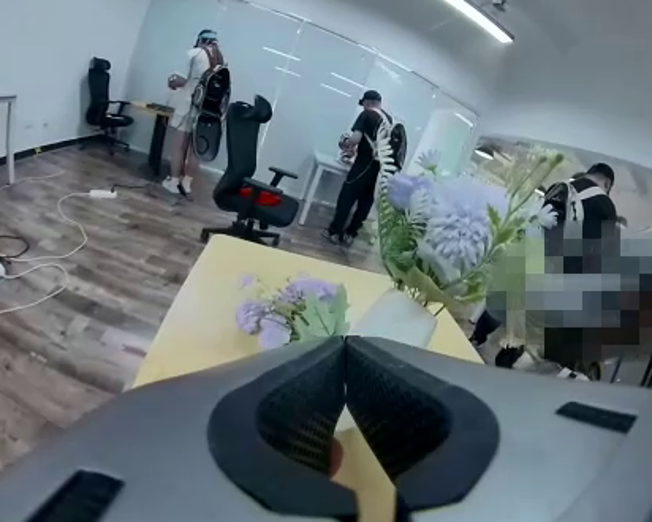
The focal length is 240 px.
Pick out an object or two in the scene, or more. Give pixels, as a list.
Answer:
- vase (401, 317)

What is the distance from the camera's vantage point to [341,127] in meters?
3.337

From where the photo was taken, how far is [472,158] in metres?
3.816

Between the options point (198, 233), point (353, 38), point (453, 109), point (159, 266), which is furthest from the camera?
point (453, 109)

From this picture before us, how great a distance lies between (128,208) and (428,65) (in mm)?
4553

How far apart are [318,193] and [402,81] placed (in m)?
2.330

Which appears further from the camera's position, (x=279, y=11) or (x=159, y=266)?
(x=279, y=11)

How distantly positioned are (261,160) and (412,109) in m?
2.618

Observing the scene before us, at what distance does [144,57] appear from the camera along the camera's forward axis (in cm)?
234.2

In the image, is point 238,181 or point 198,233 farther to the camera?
point 198,233

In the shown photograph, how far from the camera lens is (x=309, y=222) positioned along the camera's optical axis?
3081 millimetres

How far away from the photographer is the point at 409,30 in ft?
8.404

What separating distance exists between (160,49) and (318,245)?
12.293 ft

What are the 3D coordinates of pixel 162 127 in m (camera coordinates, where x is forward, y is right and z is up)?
(2.389, -2.082, 1.574)

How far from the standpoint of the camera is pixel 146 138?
2959mm

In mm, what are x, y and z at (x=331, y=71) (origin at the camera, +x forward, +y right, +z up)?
(2875, 39, 2787)

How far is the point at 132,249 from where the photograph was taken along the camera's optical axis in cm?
155.8

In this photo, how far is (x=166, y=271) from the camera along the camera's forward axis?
1.546 meters
